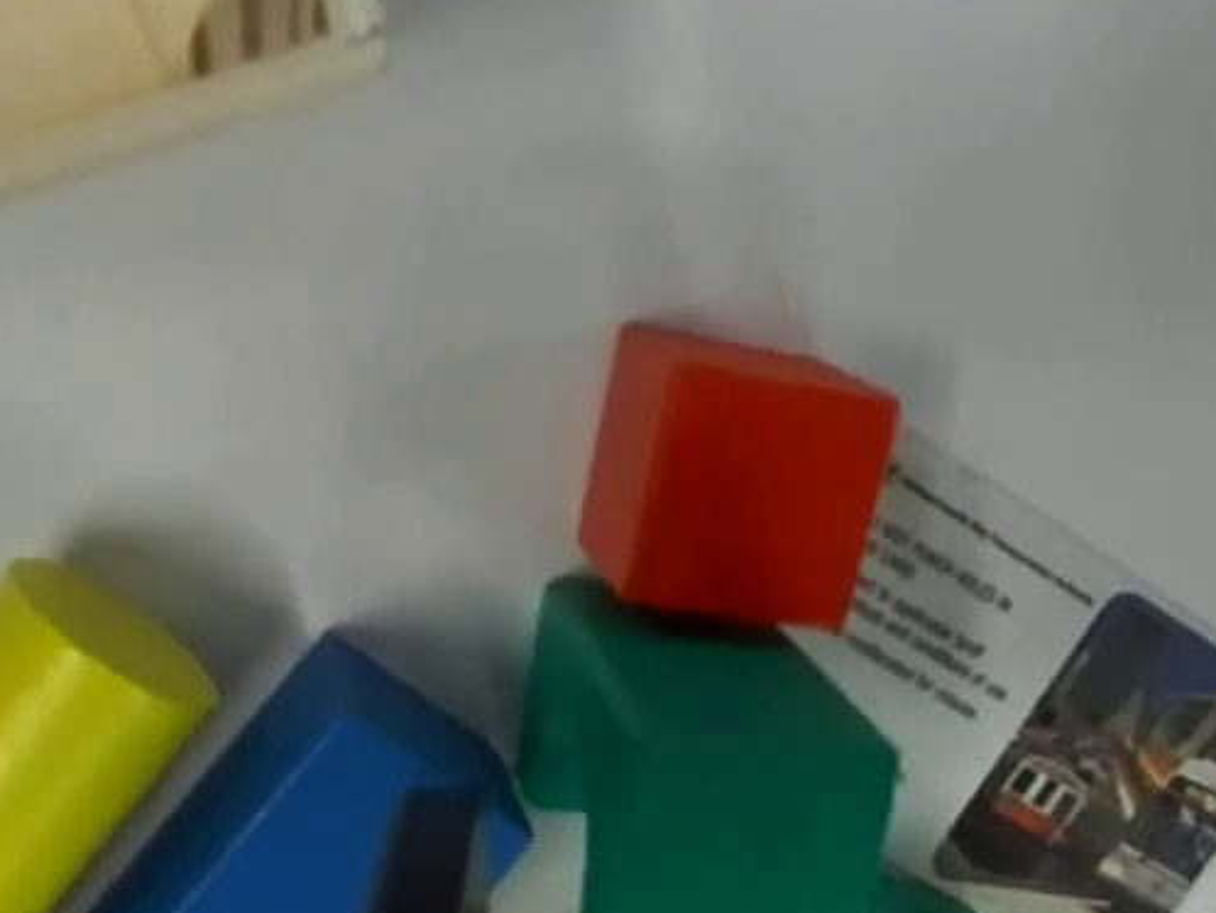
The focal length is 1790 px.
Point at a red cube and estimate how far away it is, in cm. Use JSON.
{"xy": [745, 483], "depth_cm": 21.0}
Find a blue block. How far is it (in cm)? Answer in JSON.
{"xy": [258, 853], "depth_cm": 20.7}
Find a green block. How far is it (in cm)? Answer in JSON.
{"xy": [740, 828], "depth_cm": 18.7}
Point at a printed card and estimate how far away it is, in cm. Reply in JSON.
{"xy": [1126, 782], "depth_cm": 26.6}
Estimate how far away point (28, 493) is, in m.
0.221
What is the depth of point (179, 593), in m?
0.228
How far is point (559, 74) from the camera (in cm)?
21.9
